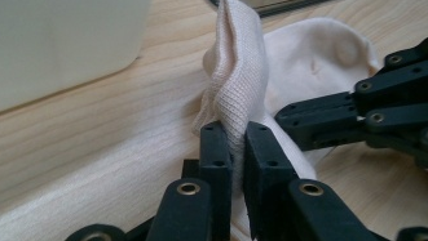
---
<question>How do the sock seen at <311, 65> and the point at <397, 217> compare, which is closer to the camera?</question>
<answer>point at <397, 217></answer>
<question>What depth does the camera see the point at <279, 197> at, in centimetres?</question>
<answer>7.5</answer>
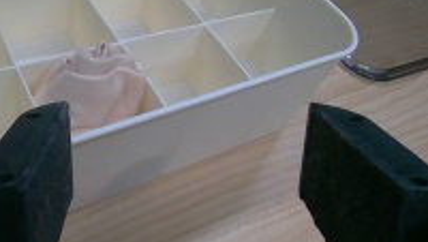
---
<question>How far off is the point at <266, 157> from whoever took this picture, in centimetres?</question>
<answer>29.3</answer>
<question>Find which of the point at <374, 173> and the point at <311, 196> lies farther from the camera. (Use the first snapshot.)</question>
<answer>point at <374, 173></answer>
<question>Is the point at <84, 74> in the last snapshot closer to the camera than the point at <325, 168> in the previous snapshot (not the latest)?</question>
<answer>No</answer>
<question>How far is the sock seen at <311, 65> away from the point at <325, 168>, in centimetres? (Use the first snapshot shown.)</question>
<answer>7.6</answer>
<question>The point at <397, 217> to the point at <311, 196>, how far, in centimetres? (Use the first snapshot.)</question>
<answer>13.4</answer>
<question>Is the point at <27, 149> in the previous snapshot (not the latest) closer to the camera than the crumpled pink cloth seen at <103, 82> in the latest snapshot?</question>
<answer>Yes</answer>
